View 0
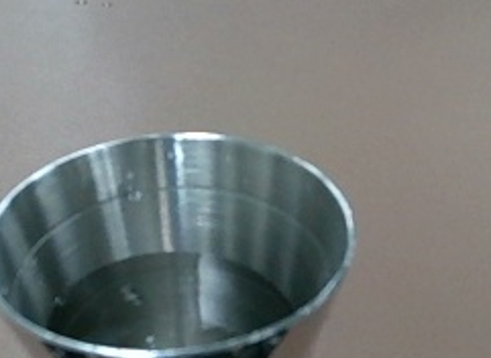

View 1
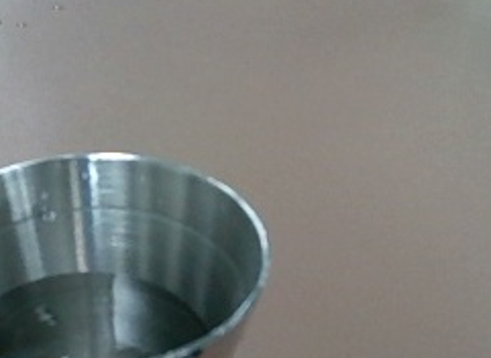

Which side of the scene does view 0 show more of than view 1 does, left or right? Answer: left
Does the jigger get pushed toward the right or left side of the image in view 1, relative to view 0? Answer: left
